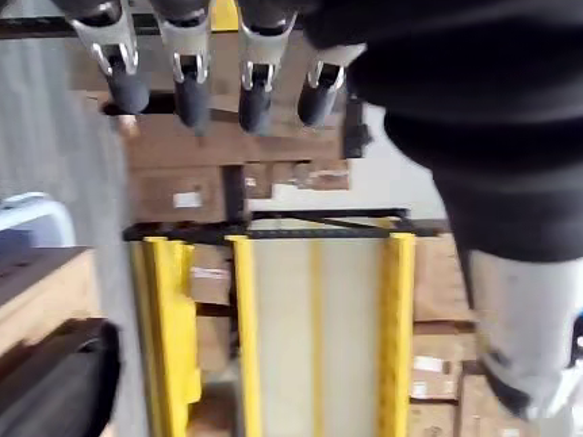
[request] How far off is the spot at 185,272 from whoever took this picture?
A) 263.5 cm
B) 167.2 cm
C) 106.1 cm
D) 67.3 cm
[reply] B
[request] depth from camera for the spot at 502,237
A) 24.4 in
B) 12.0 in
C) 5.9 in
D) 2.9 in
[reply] C
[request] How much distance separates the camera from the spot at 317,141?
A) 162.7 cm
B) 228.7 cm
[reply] A
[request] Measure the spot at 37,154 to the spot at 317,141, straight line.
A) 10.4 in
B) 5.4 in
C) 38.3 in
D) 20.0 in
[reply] C
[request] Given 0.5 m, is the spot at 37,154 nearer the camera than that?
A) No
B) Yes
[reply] A
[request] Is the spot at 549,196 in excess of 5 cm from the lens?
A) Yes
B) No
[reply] A
